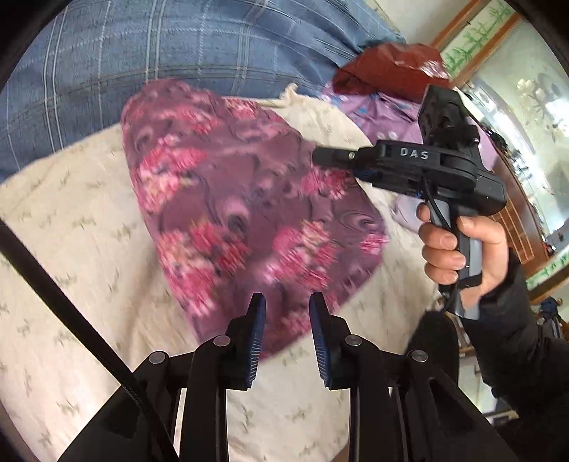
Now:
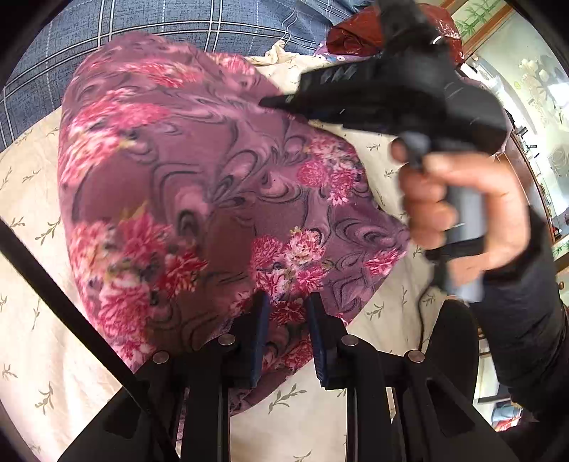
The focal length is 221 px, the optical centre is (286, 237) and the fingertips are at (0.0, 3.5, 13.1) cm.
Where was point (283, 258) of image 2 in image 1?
[301, 240]
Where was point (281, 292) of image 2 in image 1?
[306, 262]
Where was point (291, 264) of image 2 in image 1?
[308, 244]
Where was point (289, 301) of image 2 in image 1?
[312, 269]
